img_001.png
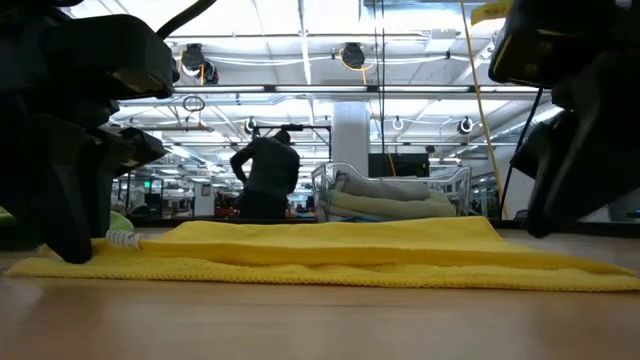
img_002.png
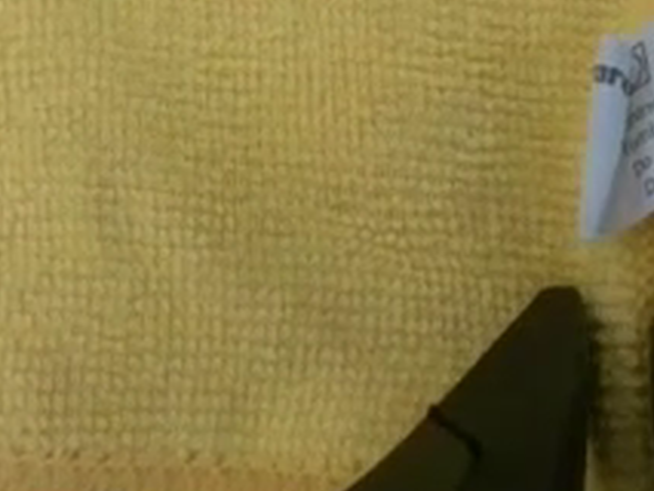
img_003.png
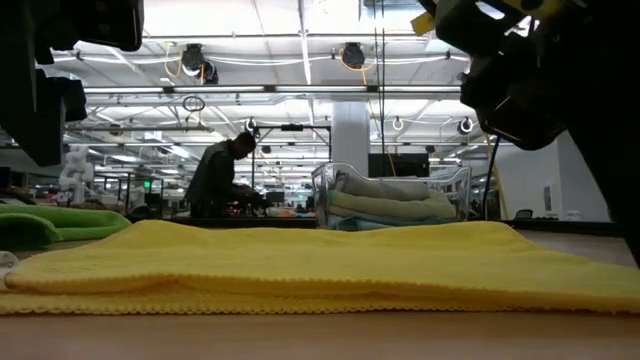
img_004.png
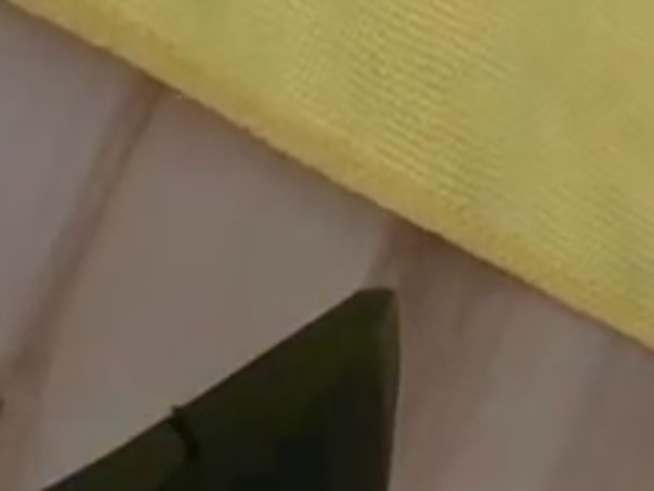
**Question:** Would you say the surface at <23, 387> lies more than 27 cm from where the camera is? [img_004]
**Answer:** No

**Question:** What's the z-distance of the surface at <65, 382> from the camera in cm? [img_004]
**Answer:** 16.6

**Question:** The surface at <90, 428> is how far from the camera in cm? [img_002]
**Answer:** 12.1

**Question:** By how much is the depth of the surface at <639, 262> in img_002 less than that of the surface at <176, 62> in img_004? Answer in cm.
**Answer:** 5.5

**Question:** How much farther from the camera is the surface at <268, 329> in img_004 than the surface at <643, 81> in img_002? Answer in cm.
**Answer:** 6.2

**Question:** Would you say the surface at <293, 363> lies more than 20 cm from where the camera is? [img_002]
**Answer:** No

